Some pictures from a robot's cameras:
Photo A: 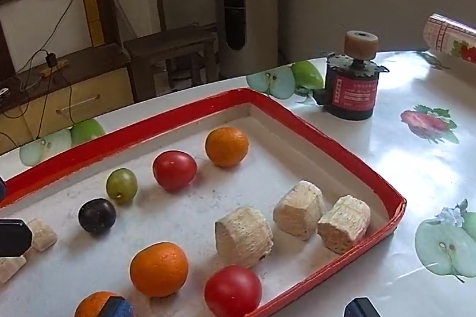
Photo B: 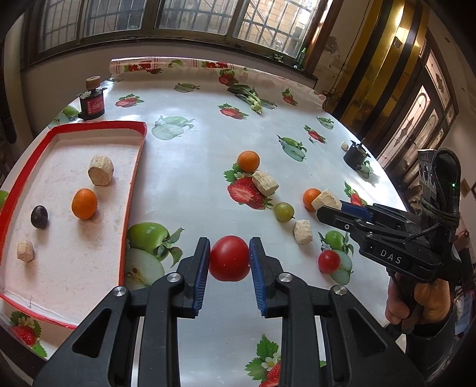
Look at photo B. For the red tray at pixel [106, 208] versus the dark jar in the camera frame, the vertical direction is down.
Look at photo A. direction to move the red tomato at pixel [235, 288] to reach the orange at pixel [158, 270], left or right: left
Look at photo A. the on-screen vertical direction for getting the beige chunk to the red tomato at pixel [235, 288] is down
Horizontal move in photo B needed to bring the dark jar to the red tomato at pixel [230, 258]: right.
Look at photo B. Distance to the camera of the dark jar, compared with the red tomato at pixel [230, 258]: farther.
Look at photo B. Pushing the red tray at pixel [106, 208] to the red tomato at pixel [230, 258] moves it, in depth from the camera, closer
